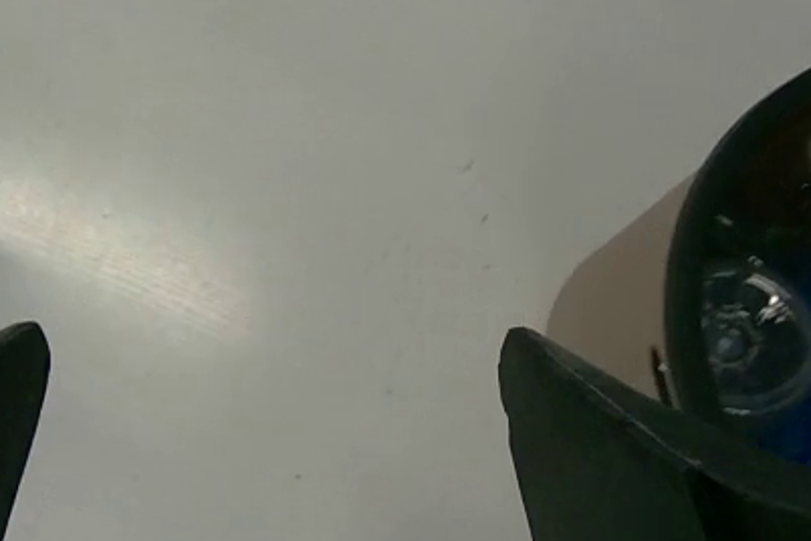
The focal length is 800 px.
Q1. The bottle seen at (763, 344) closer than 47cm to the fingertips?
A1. yes

